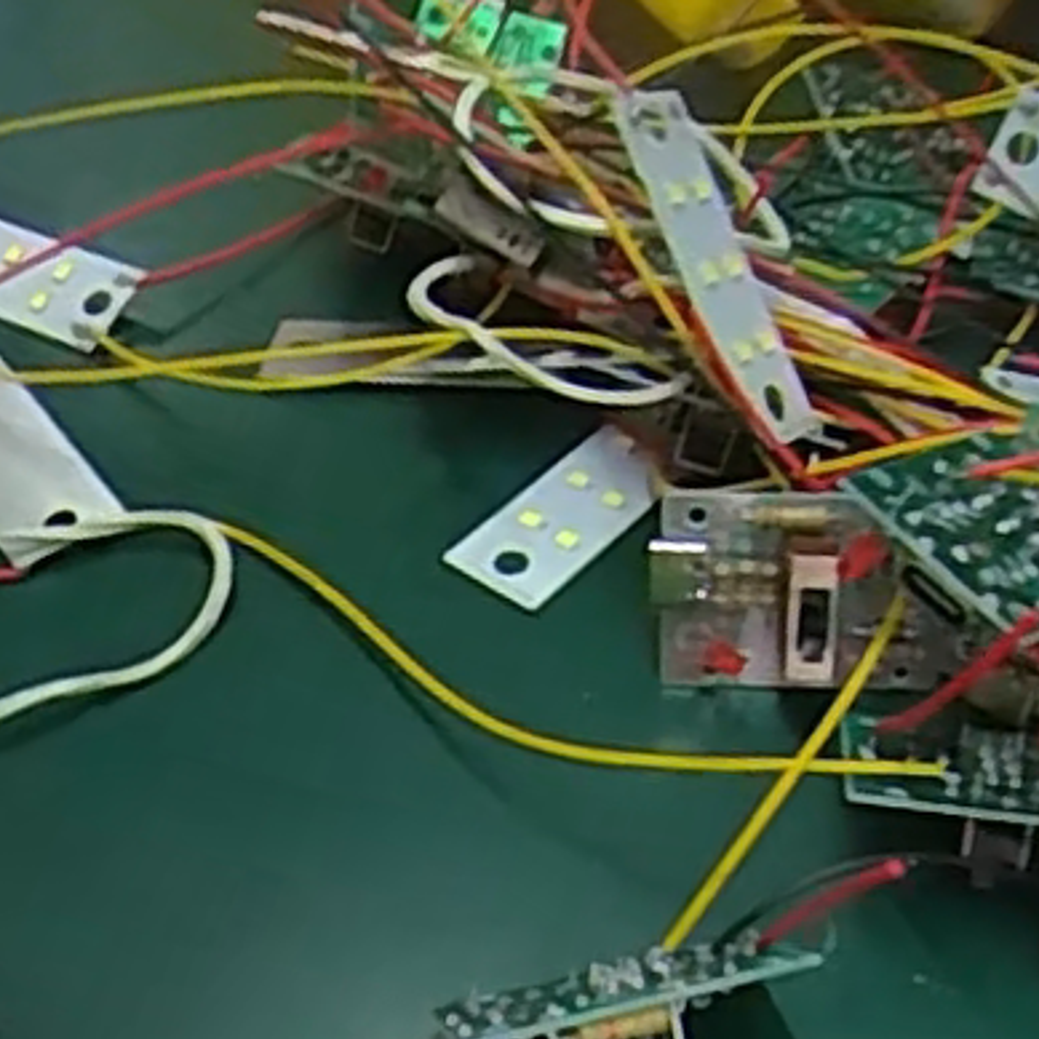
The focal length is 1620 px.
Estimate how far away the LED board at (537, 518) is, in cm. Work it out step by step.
Opposite edges: (483, 587), (647, 455)
True size ≈ 2.9 cm
Apparent size = √((647 - 483)² + (587 - 455)²) = 211 px
Distance = focal length · true size / apparent size = 1620 · 2.9 / 211 = 22.3 cm
